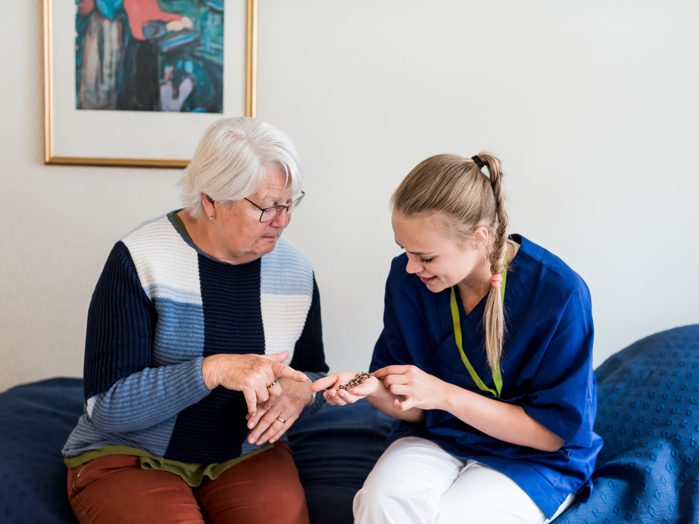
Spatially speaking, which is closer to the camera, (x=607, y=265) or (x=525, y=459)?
(x=525, y=459)

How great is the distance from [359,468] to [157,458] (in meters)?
0.53

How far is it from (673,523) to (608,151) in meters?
1.23

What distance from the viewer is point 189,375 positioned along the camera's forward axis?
1225 millimetres

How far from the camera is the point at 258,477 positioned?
52.5 inches

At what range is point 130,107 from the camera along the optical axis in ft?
6.16

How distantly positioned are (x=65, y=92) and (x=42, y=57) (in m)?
0.13

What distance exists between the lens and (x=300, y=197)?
4.52ft

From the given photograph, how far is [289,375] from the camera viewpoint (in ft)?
4.02

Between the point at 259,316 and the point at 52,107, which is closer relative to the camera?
the point at 259,316

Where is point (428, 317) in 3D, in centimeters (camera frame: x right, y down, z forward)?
(19, 13, 134)

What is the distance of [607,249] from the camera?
2.00m

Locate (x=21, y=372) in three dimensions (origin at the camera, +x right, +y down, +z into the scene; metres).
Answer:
(-1.19, 0.40, 2.04)

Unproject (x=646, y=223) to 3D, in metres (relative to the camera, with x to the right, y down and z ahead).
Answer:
(1.05, -0.14, 1.98)

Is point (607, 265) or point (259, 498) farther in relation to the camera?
point (607, 265)

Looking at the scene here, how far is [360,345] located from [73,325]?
1.04 metres

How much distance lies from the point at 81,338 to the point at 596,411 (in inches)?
67.6

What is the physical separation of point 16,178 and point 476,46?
162cm

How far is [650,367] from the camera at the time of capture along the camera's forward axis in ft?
5.16

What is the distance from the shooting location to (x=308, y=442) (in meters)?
1.70

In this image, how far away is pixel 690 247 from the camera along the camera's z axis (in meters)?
2.00
